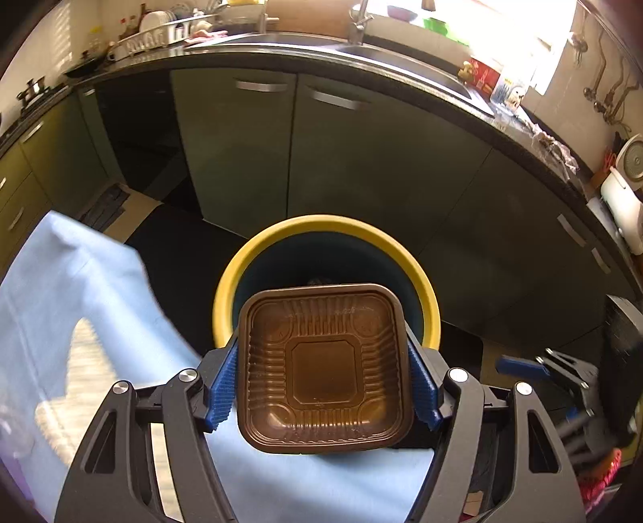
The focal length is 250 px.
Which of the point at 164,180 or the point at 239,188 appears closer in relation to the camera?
the point at 239,188

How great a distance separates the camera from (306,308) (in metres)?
0.110

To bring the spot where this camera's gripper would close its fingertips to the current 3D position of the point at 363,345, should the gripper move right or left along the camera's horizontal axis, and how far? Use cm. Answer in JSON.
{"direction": "right", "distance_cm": 2.0}

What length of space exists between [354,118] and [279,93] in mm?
173

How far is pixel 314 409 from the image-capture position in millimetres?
93

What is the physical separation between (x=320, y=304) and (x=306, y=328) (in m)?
0.013

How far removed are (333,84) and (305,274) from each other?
1.187 feet

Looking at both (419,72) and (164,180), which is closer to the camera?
(419,72)

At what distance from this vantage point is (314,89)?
401mm

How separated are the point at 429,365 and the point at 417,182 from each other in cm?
49.5

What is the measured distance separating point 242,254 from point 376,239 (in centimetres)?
15.9

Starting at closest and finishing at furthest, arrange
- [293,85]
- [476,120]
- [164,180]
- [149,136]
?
[476,120] → [293,85] → [149,136] → [164,180]

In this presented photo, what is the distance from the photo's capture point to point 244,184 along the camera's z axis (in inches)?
28.08

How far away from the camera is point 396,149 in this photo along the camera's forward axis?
0.448 m

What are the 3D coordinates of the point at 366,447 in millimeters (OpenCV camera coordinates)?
(18, 69, 75)

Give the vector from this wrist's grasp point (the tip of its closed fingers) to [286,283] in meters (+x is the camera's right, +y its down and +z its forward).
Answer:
(-0.043, -0.011, 0.193)

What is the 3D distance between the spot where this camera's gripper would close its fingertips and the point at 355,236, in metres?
0.192

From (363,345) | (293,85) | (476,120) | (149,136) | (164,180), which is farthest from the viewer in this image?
(164,180)

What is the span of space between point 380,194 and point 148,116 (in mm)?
801

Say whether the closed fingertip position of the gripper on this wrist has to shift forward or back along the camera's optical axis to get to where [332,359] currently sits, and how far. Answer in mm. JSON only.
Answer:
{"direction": "back", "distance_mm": 25}

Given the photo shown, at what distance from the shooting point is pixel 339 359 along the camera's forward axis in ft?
0.343

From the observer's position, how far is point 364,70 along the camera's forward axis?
0.334 m

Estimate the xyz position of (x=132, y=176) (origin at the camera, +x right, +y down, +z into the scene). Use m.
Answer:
(-0.947, -0.455, 0.928)

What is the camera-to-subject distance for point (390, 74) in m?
0.343

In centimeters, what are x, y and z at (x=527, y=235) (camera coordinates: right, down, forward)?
(50.2, -7.2, 43.6)

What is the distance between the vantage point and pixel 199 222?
39.71 inches
